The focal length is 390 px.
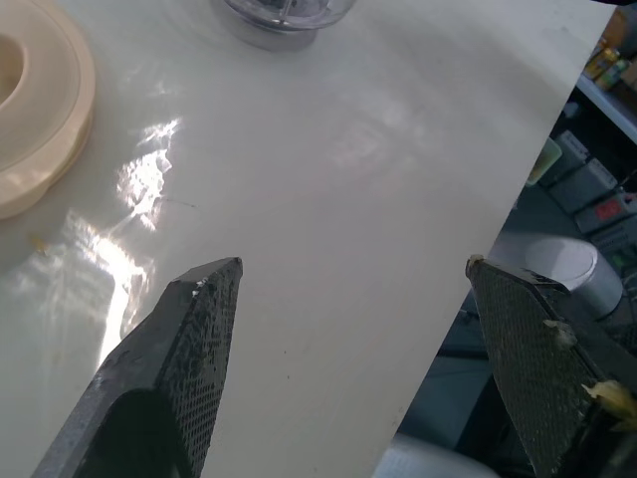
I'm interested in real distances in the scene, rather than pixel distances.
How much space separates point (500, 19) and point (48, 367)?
0.473 meters

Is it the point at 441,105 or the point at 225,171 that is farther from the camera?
the point at 441,105

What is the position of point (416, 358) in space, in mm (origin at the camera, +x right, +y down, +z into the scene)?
(51, 60, 199)

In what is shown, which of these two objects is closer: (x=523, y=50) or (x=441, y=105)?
(x=441, y=105)

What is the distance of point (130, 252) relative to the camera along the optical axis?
0.562 ft

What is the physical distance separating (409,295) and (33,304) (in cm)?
17.2

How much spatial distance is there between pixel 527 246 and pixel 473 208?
172mm

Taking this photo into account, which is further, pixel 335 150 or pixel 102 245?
pixel 335 150

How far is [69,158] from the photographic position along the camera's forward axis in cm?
15.8

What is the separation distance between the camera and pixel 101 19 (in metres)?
0.222

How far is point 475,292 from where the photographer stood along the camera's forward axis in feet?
0.333

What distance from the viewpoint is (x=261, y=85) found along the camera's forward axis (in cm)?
24.2

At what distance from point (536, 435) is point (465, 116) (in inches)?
10.94

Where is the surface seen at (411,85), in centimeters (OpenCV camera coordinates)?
(7.2, -11.8, 29.5)

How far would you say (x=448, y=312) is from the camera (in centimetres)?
21.8

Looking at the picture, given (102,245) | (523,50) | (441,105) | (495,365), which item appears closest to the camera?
(495,365)

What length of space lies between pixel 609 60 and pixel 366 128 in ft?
4.718

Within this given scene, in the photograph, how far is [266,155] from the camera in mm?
220

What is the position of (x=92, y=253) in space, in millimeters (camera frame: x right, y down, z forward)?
(-95, 5, 165)

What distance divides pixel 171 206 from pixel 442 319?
15.3cm

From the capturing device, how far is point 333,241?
8.31 inches

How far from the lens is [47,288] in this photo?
0.504 ft

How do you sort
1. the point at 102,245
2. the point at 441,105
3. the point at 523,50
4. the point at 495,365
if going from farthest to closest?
1. the point at 523,50
2. the point at 441,105
3. the point at 102,245
4. the point at 495,365
